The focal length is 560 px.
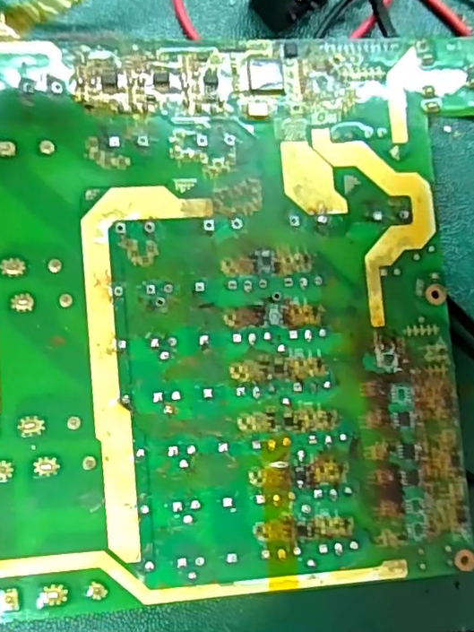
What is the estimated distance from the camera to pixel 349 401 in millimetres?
198

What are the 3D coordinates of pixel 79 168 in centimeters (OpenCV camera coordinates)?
(-5.5, -4.9, 20.6)

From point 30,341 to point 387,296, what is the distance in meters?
0.126

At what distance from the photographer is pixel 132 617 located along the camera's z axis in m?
0.202

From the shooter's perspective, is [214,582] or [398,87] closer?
[214,582]

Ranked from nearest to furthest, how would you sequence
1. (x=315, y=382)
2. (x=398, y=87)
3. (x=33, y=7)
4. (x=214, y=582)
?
(x=214, y=582) < (x=315, y=382) < (x=398, y=87) < (x=33, y=7)

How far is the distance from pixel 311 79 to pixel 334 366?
0.348ft

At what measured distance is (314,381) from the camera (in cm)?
19.8

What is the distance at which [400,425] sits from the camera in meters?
0.198

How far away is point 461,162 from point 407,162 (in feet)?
0.186

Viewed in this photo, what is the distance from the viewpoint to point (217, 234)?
0.207 m

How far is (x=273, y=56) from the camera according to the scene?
227 mm

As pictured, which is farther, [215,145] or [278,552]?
[215,145]

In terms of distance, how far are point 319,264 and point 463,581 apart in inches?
5.67

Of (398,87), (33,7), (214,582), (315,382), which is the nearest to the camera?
(214,582)

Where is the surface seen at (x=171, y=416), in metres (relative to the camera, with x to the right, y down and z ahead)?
(-0.022, 0.035, 0.187)

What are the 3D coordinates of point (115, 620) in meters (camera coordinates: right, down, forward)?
(-0.048, 0.119, 0.201)

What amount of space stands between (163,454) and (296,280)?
7.7 centimetres

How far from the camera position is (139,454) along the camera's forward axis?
7.19 inches

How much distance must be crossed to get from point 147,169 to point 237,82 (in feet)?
0.153

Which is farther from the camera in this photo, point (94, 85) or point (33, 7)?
point (33, 7)

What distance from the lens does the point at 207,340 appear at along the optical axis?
0.643ft

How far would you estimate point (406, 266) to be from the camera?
213mm
